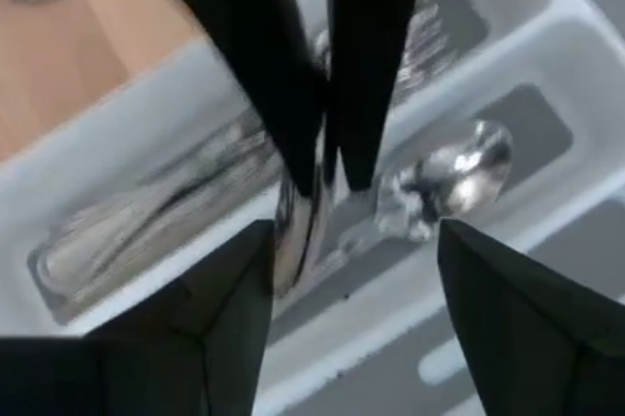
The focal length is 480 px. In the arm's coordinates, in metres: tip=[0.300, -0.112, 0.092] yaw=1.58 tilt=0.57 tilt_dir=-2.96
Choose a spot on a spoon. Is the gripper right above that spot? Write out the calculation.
Spoon: pixel (300, 238)
Going straight down, the gripper lands at: (360, 242)
Offset right in the picture ≈ -0.011 m
Offset up in the picture ≈ -0.001 m
Picture right, in the arm's axes = (cos(yaw), sin(yaw)) = (cos(1.58), sin(1.58)) = (-0.009, 1.000)
Picture up, in the arm's axes = (-sin(yaw), cos(yaw)) = (-1.000, -0.009)
Move = offset right · picture right + offset up · picture up = -0.011 · (-0.009, 1.000) + (-0.001) · (-1.000, -0.009) = (0.001, -0.011) m
Goal = tip + move = (0.300, -0.112) + (0.001, -0.011) = (0.301, -0.123) m
Length of the move = √(0.001² + (-0.011)²) = 0.011 m
Lined up (within 0.02 m)? 0.011 < 0.02, so yes
